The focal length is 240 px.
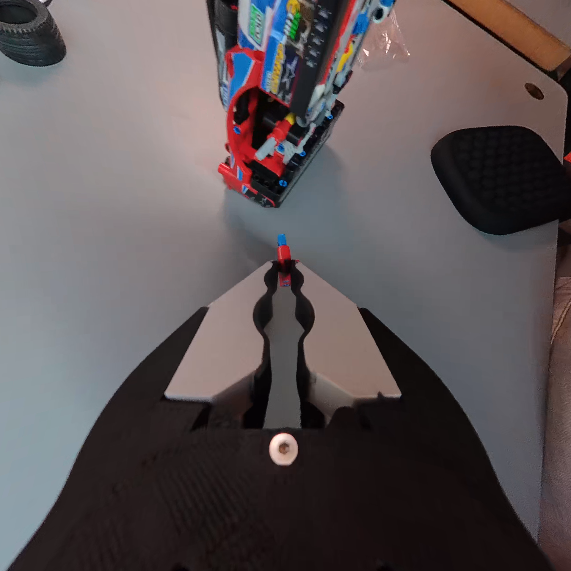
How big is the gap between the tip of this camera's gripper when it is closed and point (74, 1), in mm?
301

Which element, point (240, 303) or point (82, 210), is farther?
point (82, 210)

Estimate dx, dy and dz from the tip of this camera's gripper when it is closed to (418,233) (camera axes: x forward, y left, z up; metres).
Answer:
(0.073, -0.125, 0.035)

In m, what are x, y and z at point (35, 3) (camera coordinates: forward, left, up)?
(0.171, 0.179, 0.201)

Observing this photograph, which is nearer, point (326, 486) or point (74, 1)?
point (326, 486)

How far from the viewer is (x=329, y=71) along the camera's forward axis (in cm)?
10.1

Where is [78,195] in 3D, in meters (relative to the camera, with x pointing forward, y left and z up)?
(0.160, 0.138, 0.060)

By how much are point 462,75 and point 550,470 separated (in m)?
0.463

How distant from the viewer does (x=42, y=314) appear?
0.135 meters

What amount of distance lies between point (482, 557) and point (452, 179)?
29.2 centimetres

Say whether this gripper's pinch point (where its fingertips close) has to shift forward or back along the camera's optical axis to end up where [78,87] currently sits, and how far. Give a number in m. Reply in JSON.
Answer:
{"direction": "forward", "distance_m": 0.031}

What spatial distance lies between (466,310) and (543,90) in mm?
453

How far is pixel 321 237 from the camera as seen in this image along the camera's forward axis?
0.648 ft

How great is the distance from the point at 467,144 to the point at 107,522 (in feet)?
1.190

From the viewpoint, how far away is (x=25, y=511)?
0.360 feet

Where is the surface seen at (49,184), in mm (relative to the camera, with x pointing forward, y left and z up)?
(157, 155, 66)

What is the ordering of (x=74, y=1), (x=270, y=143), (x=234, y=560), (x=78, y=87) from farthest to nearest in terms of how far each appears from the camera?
(x=74, y=1) > (x=78, y=87) > (x=270, y=143) > (x=234, y=560)

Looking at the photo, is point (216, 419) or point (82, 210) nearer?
point (216, 419)

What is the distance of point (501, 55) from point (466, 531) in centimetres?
62.1

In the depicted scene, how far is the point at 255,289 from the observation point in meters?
0.106

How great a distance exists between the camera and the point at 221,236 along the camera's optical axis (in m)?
0.176

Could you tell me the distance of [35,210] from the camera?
5.91 inches

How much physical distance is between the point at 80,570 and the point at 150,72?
29.5 cm

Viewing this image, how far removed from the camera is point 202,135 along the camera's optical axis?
0.199 metres

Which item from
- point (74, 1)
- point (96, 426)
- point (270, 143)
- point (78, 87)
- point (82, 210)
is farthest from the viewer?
point (74, 1)

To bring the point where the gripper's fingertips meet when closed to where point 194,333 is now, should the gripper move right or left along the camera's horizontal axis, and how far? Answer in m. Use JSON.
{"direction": "left", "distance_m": 0.032}

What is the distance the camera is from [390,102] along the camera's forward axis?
0.907 feet
